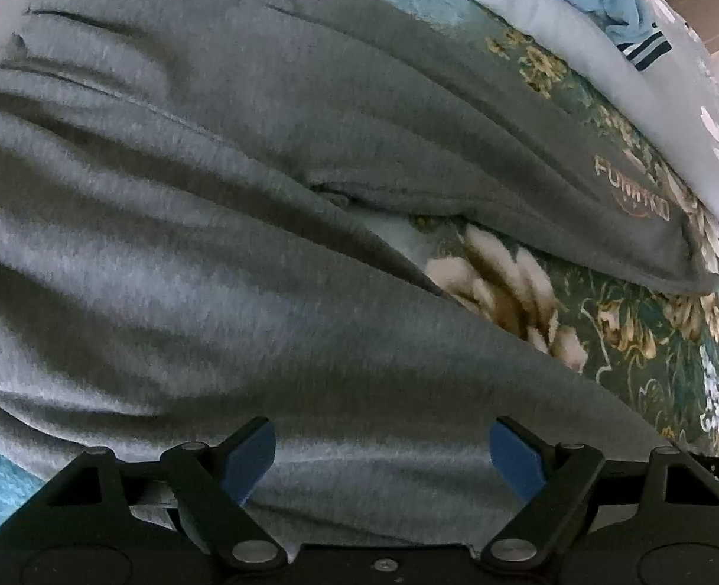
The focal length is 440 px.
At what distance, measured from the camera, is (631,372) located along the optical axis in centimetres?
33.1

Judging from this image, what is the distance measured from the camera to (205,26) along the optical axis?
0.23 m

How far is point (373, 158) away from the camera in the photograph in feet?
0.83

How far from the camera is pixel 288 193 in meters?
0.22

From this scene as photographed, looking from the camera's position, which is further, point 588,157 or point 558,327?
point 588,157

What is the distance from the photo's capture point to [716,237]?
55.2cm

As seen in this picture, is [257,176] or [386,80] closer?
[257,176]

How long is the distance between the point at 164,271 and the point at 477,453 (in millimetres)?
171

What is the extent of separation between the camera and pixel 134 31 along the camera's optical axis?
20.7 centimetres

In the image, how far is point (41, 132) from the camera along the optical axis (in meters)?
0.17

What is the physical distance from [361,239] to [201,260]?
84 millimetres

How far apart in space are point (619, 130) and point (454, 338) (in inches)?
17.10

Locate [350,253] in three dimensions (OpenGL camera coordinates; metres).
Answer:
(-0.005, 0.020, -0.227)

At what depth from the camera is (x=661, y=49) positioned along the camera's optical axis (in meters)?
0.41

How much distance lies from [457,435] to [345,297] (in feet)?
0.28

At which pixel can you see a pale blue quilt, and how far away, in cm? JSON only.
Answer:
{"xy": [528, 9], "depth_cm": 38.2}

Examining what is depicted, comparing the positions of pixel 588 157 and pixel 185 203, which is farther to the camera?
pixel 588 157

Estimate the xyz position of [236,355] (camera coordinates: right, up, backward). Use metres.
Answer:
(-0.055, -0.028, -0.189)
